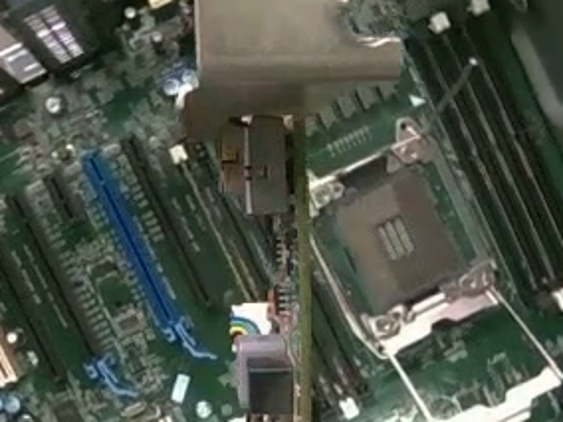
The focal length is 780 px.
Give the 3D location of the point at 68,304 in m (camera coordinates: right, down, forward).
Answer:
(-0.103, 0.045, 0.366)

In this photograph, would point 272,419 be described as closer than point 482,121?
Yes

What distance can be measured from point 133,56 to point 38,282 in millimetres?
118

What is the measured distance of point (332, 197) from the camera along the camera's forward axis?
379mm

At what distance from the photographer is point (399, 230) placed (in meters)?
0.386

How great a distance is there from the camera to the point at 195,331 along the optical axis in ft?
1.229

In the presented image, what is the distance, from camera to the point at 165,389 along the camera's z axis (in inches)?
14.69

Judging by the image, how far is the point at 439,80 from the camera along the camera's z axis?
0.389 m

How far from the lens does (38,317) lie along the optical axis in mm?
366

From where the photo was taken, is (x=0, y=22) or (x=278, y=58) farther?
(x=0, y=22)

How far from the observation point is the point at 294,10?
105 millimetres

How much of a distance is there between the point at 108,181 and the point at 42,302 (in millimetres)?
67

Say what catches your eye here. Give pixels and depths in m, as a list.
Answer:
- gpu (300, 353): 0.120 m
- CPU socket (397, 246): 0.386 m

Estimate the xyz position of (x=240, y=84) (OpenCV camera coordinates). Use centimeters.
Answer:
(-0.6, -1.7, 10.6)

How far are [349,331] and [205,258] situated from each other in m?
0.079

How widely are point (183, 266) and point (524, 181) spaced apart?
0.559 ft

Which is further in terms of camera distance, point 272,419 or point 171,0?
point 171,0

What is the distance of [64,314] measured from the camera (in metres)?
0.366
